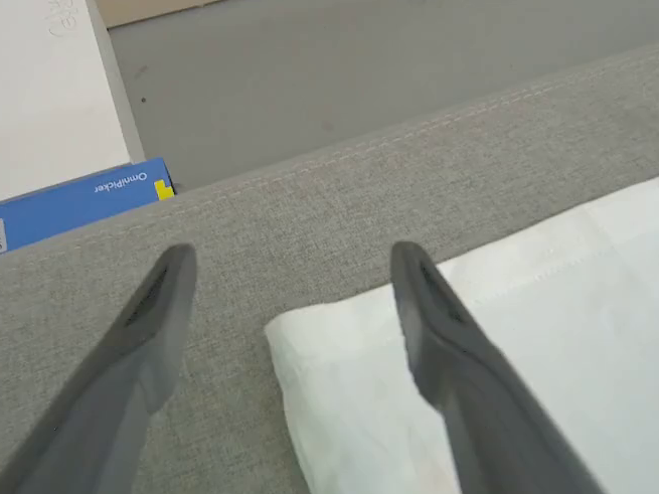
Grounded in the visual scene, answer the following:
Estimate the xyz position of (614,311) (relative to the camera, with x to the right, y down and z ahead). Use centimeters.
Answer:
(9.6, 2.2, 17.9)

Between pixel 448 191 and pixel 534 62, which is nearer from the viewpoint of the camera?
pixel 448 191

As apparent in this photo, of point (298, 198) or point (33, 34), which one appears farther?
point (33, 34)

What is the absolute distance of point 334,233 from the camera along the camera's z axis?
187mm

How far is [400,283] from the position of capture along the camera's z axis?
4.72 inches

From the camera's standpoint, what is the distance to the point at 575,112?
0.741 feet

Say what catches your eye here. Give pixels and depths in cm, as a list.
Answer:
- white hem [638, 331]: 17.8 cm

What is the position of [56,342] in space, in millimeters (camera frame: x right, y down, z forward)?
(-93, 33, 161)

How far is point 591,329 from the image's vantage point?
0.176 m

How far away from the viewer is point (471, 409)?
0.088 m

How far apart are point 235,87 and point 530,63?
39.8cm

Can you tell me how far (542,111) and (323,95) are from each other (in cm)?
44.3

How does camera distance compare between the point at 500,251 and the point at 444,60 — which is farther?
the point at 444,60

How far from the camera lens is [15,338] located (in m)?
0.161

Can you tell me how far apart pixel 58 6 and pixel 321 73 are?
0.320 m

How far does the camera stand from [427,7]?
0.699 metres

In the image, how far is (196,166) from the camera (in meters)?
0.580

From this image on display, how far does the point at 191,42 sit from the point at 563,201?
576mm
